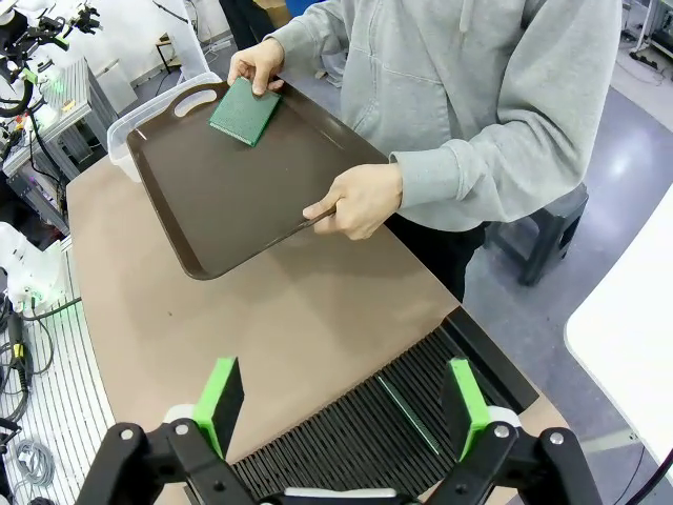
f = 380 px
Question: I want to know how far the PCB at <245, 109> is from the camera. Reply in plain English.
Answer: I'd estimate 0.590 m.

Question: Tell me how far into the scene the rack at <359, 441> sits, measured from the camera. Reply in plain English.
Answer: 0.473 m from the camera.

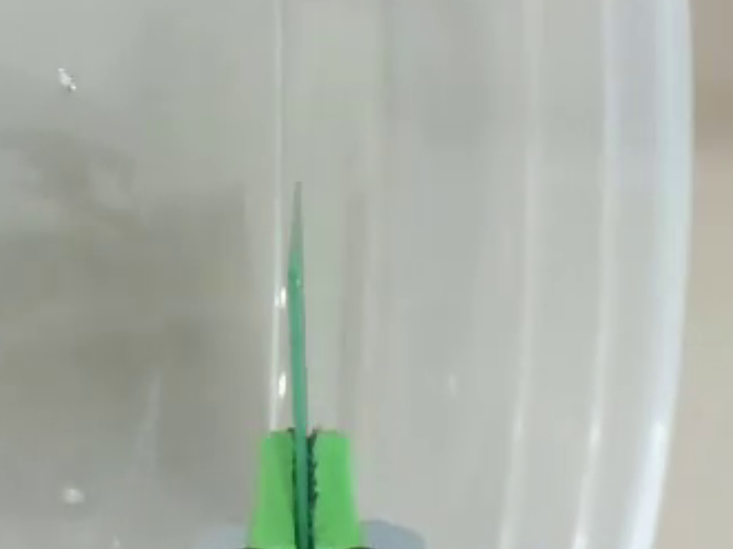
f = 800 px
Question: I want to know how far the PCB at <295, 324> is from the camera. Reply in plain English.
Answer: I'd estimate 0.218 m.

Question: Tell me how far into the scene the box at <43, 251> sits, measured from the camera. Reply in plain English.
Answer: 0.193 m from the camera.

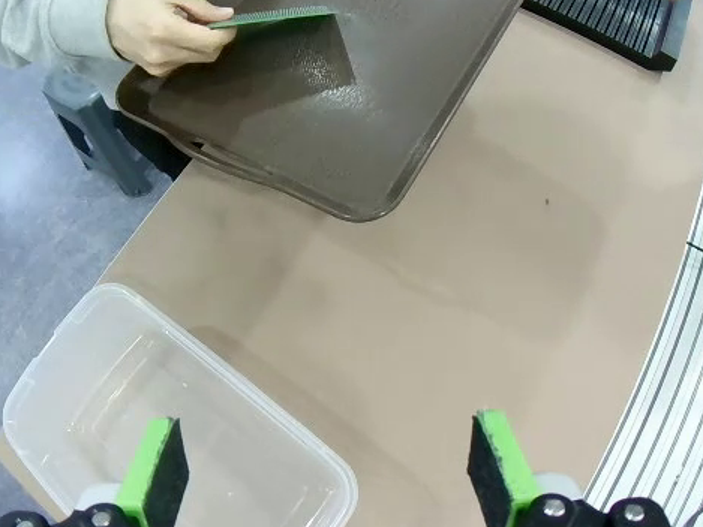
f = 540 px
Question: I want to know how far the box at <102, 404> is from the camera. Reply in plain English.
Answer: I'd estimate 0.549 m.

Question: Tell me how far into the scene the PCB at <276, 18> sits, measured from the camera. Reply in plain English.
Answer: 0.463 m from the camera.

